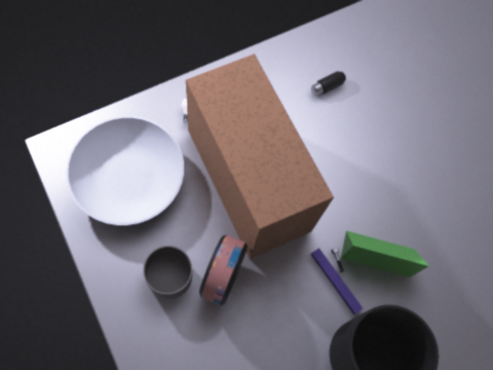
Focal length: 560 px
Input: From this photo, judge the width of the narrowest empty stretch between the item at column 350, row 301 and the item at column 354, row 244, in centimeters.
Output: 1.9 cm
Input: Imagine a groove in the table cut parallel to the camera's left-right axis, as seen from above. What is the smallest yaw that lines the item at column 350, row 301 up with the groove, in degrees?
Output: 56 degrees
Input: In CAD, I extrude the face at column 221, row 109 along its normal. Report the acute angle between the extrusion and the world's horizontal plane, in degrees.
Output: 90 degrees
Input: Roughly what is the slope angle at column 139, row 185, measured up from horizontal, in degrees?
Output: 0 degrees
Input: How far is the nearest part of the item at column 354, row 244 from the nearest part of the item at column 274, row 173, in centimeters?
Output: 4.6 cm
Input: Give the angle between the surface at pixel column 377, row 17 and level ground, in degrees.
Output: 0 degrees
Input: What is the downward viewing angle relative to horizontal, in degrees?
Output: 69 degrees
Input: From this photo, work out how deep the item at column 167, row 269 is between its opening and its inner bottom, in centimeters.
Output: 3.5 cm
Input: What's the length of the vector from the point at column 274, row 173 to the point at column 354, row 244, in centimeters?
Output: 14.9 cm
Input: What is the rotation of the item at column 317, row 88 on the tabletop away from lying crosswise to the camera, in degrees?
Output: 30 degrees
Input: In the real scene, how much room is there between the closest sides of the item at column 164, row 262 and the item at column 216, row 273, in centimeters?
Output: 1.7 cm
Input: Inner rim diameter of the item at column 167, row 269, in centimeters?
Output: 5.9 cm
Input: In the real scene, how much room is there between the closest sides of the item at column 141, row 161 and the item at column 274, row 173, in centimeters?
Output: 2.7 cm
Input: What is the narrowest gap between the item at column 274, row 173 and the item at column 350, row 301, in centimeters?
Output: 2.5 cm
